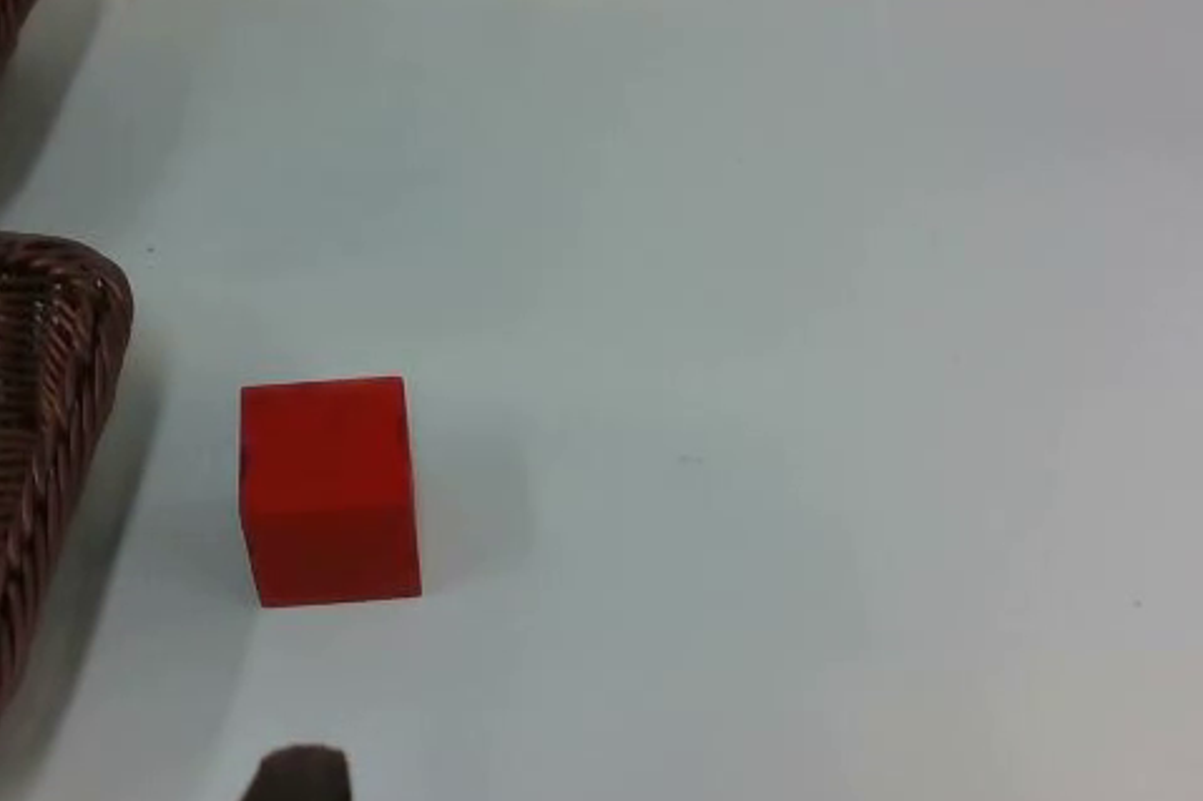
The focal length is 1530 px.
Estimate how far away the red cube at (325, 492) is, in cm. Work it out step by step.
True size ≈ 6.7 cm
Edges: (318, 383), (334, 603)
Apparent size = √((334 − 318)² + (603 − 383)²) = 221 px
Distance = focal length × true size / apparent size = 1530 × 6.7 / 221 = 46.4 cm
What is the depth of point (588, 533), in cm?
47.9
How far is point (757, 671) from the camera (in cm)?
44.3
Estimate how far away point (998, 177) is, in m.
0.57
